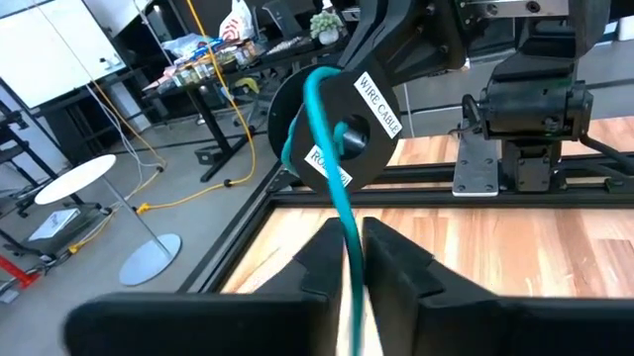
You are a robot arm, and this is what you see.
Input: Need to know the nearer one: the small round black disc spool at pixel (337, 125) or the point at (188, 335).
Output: The point at (188, 335)
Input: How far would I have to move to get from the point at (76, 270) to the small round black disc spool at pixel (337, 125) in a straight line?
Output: Approximately 2697 millimetres
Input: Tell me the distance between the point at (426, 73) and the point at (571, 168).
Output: Approximately 281 millimetres
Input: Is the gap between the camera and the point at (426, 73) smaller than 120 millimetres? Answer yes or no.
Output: No
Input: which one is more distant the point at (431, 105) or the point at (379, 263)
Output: The point at (431, 105)
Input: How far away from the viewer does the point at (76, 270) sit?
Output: Approximately 2176 millimetres
